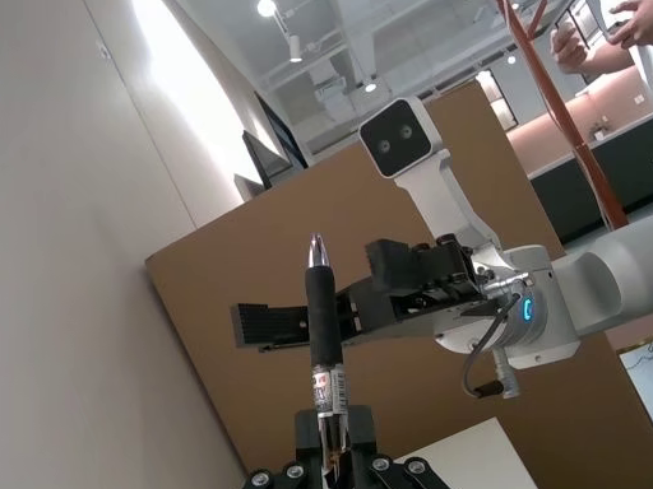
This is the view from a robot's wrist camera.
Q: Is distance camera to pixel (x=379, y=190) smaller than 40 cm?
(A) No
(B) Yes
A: (A)
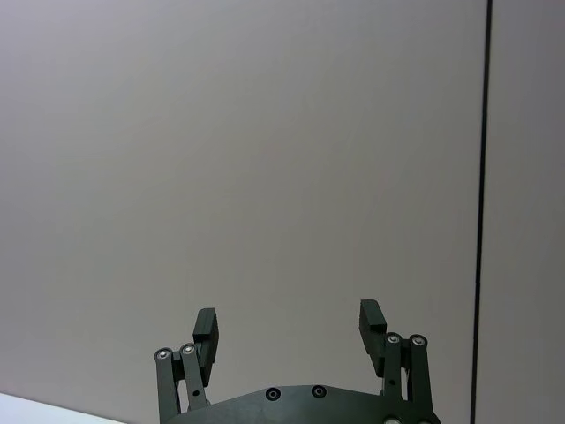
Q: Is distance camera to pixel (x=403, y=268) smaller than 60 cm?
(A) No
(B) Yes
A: (B)
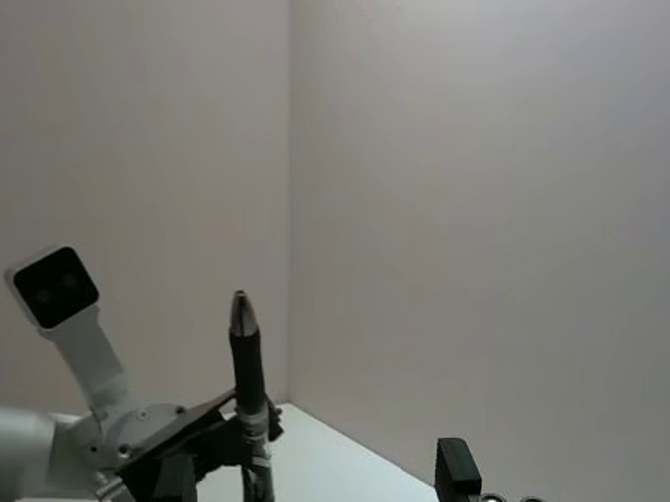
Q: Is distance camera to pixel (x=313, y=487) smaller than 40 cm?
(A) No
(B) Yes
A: (A)
